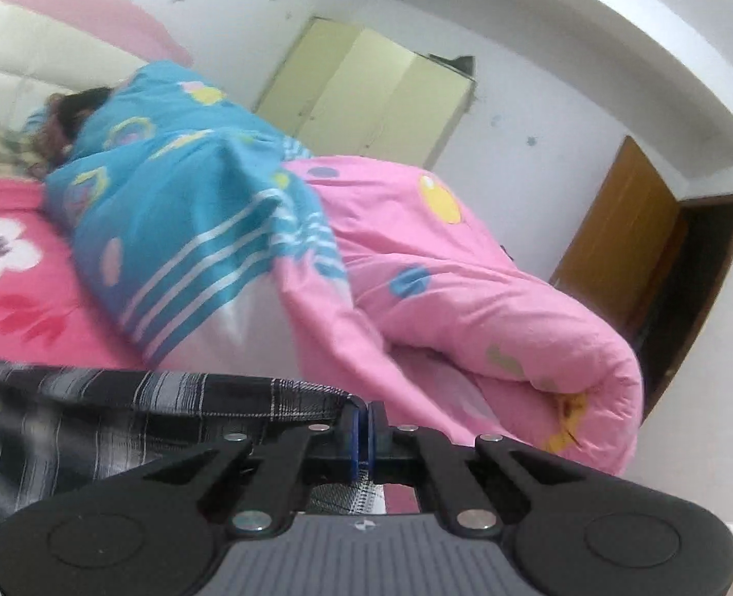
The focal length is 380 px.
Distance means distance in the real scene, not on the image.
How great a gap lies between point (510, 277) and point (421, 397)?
227 mm

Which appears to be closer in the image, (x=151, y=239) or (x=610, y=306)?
(x=151, y=239)

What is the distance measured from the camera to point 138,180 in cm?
41.1

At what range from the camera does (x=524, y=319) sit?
16.20 inches

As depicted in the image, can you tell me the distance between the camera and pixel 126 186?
42.1cm

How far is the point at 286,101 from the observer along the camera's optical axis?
6.552 ft

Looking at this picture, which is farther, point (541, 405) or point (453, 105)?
point (453, 105)

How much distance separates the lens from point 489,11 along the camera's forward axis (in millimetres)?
2070

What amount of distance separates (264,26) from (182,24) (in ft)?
1.934

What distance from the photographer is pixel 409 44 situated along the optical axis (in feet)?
7.356

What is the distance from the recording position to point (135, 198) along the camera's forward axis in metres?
0.392

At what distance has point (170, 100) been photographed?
27.27 inches

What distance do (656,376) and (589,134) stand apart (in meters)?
1.606

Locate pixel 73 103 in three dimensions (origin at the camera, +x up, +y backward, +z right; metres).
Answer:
(0.585, -0.766, -0.851)

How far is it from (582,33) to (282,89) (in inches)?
82.65

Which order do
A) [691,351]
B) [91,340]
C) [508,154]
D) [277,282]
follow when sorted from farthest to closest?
[508,154], [691,351], [91,340], [277,282]

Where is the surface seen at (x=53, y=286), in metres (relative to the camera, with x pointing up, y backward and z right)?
(0.023, -0.413, -0.447)

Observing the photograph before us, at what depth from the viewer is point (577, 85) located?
6.742 feet

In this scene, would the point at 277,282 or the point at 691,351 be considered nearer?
the point at 277,282

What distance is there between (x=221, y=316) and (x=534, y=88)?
103.61 inches

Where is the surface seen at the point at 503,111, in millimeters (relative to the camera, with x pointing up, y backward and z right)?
(1249, -2215, 904)

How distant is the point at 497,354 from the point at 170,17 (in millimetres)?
1677

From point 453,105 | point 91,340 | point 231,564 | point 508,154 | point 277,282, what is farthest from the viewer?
point 508,154
